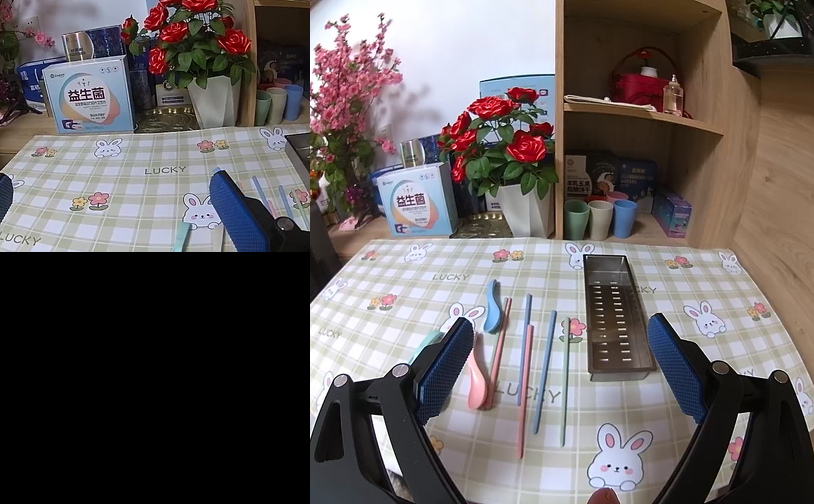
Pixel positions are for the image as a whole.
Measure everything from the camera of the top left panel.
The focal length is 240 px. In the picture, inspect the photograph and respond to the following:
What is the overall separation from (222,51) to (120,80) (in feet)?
1.055

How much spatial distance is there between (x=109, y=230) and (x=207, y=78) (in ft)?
1.402

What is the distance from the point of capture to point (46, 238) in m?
0.372

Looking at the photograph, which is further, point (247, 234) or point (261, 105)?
point (261, 105)

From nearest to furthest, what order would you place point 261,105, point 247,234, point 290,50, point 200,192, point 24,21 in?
point 247,234, point 200,192, point 261,105, point 290,50, point 24,21

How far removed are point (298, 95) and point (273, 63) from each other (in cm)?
16.1

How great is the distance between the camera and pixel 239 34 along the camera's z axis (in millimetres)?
514

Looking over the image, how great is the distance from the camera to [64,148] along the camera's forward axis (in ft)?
2.182

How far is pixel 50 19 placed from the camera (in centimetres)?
90.6

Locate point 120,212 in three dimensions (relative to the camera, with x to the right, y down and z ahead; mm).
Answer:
(-61, 165, 439)

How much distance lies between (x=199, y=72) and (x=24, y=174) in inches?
20.17

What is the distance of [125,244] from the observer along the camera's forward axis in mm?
368

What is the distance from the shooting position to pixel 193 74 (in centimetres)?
60.1

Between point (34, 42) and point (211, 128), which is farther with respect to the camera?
point (34, 42)

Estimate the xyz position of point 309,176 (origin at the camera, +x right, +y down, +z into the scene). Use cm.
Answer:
(31.6, 10.6, 41.3)

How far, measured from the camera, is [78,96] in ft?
2.440

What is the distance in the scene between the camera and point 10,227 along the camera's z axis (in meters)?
0.386
